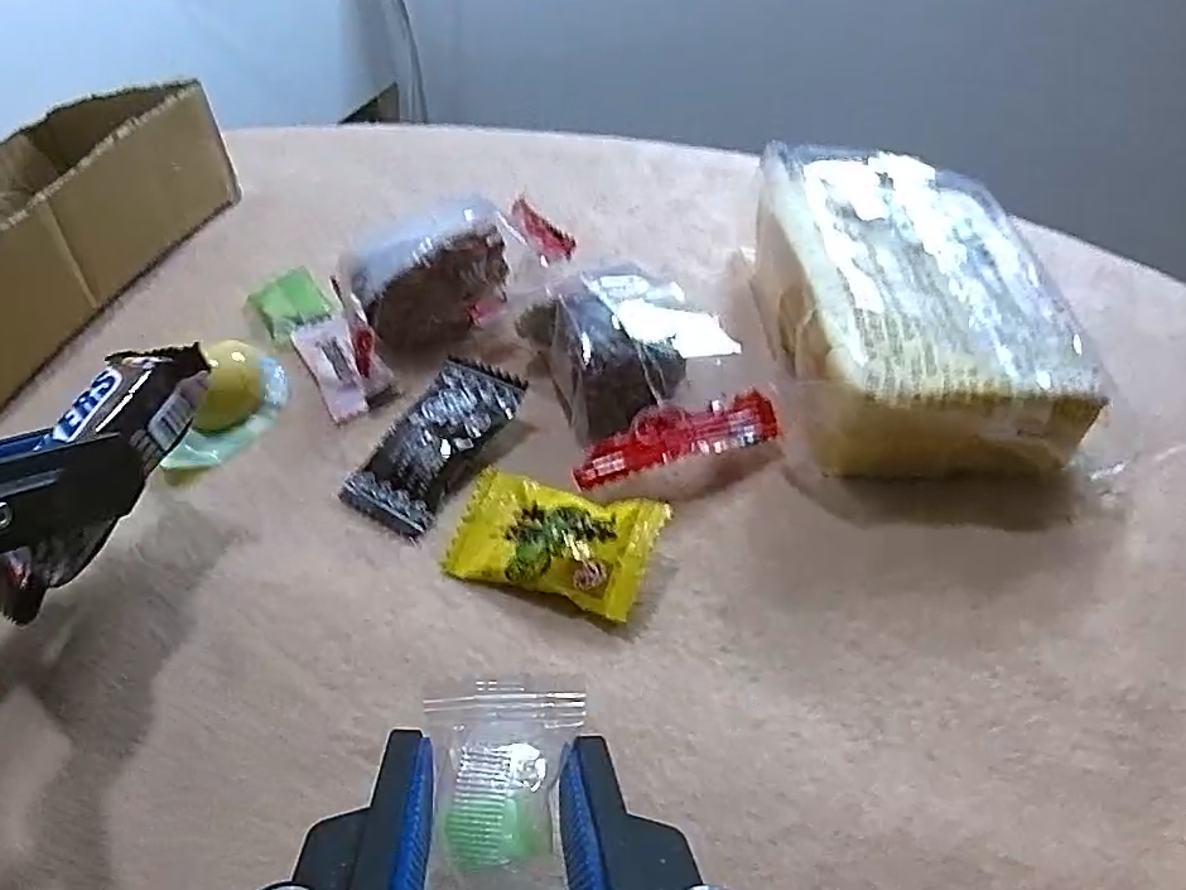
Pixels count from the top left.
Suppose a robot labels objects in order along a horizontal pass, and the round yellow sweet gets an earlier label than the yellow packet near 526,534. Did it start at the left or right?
left
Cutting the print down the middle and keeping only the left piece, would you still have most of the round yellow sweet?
yes
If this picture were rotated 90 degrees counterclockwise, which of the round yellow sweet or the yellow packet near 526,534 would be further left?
the round yellow sweet
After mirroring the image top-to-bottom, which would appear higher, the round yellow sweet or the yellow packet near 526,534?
the yellow packet
